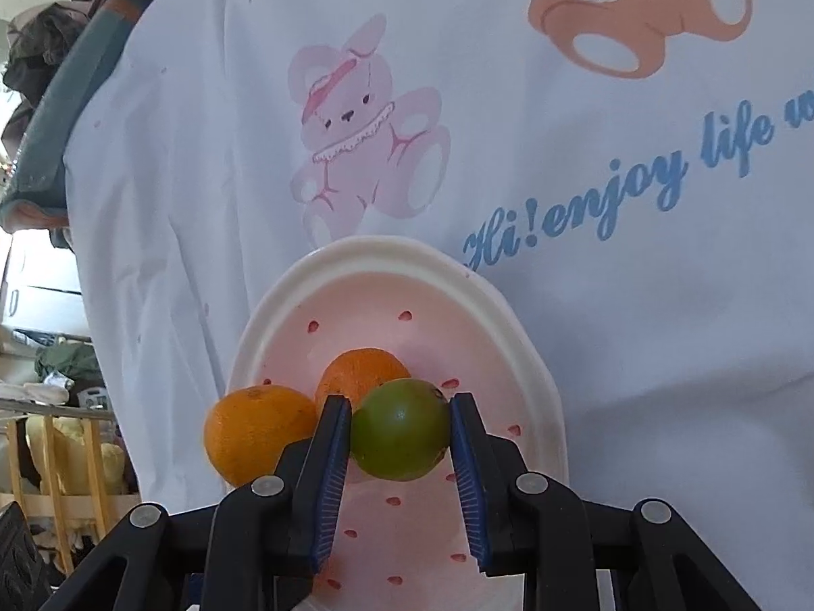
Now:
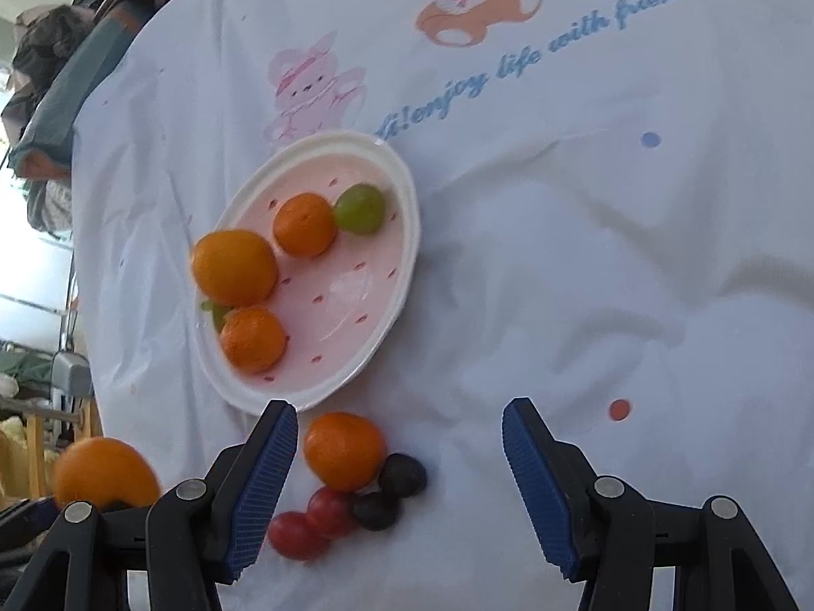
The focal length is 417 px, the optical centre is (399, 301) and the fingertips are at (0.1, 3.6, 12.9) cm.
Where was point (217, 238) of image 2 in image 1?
[234, 406]
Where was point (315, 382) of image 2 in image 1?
out of view
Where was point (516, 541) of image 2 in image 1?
out of view
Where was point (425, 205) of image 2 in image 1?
[572, 426]
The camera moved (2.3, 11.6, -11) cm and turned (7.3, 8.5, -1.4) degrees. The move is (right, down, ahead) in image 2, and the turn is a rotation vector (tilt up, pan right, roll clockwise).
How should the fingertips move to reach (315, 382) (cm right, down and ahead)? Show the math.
Same point in image 1: out of view, so can't triangulate
Estimated depth ≈ 23.9 cm
Right of the camera ≈ -5.0 cm
Down from the camera ≈ 4.8 cm
Offset = (right, down, depth) - fingertips = (-5.0, 4.8, 23.9) - (0.1, 3.6, 12.9) = (-5.1, 1.2, 11.0) cm
Between the fingers? no
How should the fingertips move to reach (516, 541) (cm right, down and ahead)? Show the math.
Same point in image 1: out of view, so can't triangulate
Estimated depth ≈ 15.7 cm
Right of the camera ≈ 5.1 cm
Down from the camera ≈ 10.6 cm
Offset = (right, down, depth) - fingertips = (5.1, 10.6, 15.7) - (0.1, 3.6, 12.9) = (5.0, 7.0, 2.8) cm
Between the fingers? no
